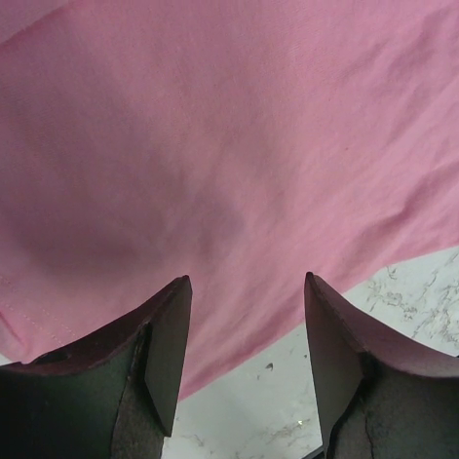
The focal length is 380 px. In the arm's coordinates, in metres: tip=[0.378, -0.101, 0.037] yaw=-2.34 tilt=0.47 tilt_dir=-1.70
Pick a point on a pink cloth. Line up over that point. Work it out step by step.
Pink cloth: at (128, 145)
Spot straight below the gripper: (222, 246)
Gap right in the image ≈ -0.032 m
Gap up in the image ≈ 0.053 m
Image right, in the arm's axes = (cos(yaw), sin(yaw)) = (cos(-2.34), sin(-2.34)) = (-0.696, -0.718)
Image up, in the arm's axes = (-sin(yaw), cos(yaw)) = (0.718, -0.696)
Move = gap right × image right + gap up × image up = -0.032 × (-0.696, -0.718) + 0.053 × (0.718, -0.696) = (0.060, -0.014) m
Goal = tip + move = (0.378, -0.101) + (0.060, -0.014) = (0.438, -0.115) m
Length of the move = √(0.060² + (-0.014)²) = 0.062 m
Lined up before moving (within 0.02 m)? 0.062 ≥ 0.02, so no
